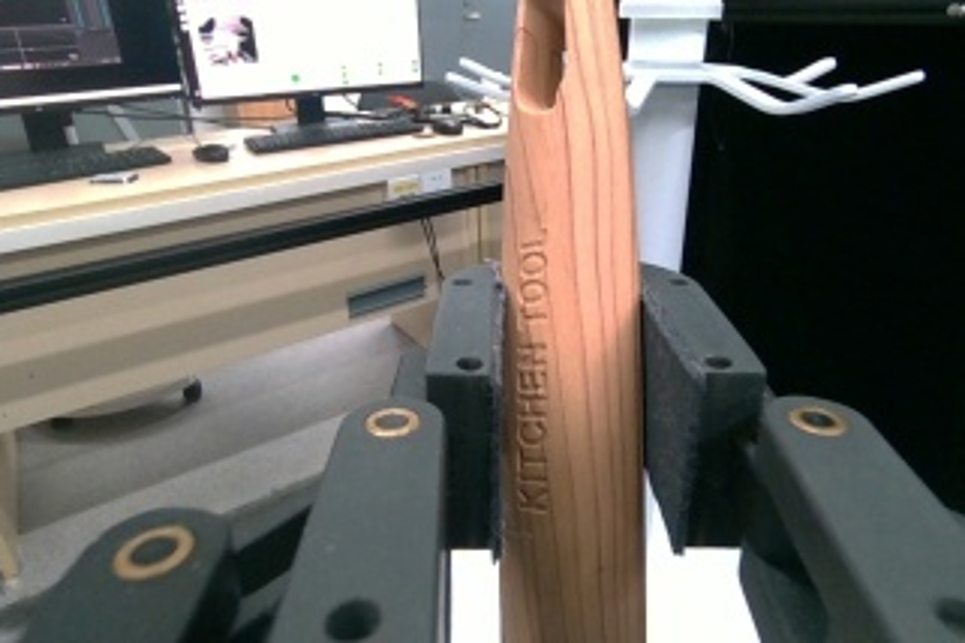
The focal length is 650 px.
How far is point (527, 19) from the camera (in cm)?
10.3
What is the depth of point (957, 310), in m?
1.019
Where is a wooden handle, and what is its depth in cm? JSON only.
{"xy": [572, 566], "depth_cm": 9.2}
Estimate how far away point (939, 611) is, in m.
0.048
